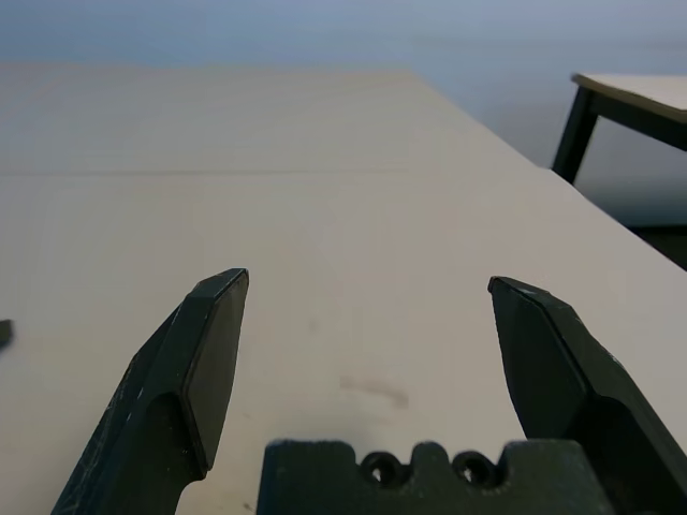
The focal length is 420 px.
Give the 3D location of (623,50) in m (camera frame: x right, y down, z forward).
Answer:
(0.701, -0.506, 1.024)

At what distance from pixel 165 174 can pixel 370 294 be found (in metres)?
0.25

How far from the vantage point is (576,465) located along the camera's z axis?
0.06 metres

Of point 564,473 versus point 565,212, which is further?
point 565,212

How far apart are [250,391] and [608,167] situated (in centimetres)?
136.8

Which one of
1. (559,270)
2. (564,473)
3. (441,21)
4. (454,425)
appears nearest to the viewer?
(564,473)

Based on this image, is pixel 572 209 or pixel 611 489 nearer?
pixel 611 489

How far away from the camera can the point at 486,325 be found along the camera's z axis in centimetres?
22.4

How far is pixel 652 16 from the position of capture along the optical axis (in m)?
0.99

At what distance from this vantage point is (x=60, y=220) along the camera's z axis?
1.059 feet

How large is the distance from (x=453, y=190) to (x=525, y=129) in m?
0.87

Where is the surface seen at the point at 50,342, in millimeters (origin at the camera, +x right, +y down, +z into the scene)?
(-147, 44, 215)

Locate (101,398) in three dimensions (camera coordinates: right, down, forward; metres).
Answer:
(-0.104, 0.063, 0.185)

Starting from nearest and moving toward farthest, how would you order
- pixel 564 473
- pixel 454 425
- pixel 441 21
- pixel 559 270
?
1. pixel 564 473
2. pixel 454 425
3. pixel 559 270
4. pixel 441 21

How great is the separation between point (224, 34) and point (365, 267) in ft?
2.59

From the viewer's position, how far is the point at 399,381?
0.19m

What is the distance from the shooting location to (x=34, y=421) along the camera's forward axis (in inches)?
6.91

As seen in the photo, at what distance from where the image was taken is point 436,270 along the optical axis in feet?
0.86

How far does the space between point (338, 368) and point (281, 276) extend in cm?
8.1

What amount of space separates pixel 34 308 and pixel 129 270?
5.3 centimetres

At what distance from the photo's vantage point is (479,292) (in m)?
0.25

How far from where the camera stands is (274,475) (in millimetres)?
61

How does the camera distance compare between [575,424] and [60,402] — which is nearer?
[575,424]
